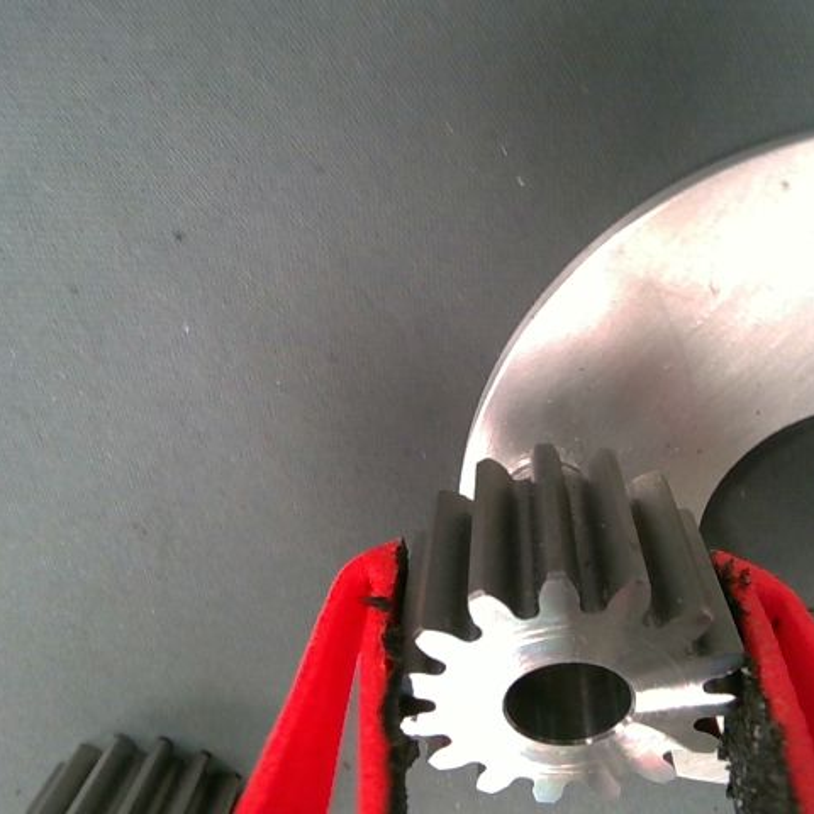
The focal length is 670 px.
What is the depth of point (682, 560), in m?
0.079
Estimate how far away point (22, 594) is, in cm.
13.2
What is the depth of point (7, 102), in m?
0.094
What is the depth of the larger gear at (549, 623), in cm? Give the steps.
True size: about 3.8 cm
Edges: (405, 620), (734, 629)
Size in the image = sqrt((734 - 405)^2 + (629 - 620)^2) = 329 px
Depth = focal length * true size / size in the image = 670 * 3.8 / 329 = 7.7 cm
